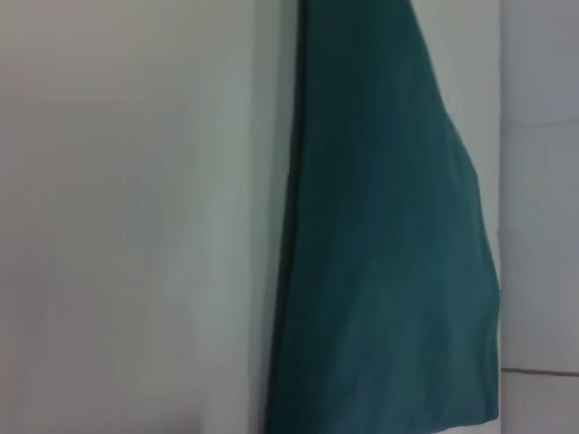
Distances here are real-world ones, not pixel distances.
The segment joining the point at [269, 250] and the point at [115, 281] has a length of 82 mm.
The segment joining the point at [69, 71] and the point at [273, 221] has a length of 106 mm.
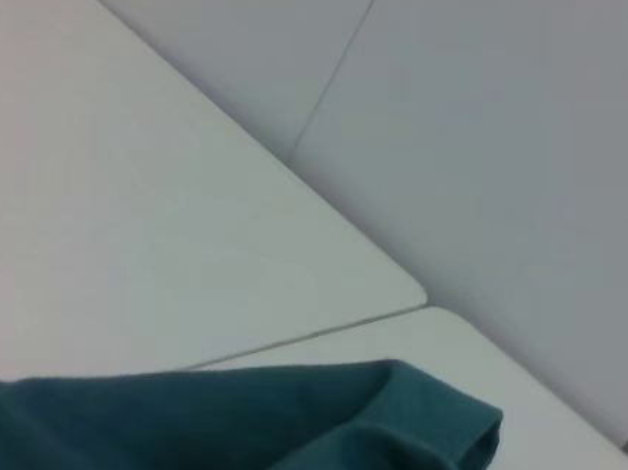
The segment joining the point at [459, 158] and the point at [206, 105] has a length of 251 mm.
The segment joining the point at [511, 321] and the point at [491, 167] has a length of 122 mm.
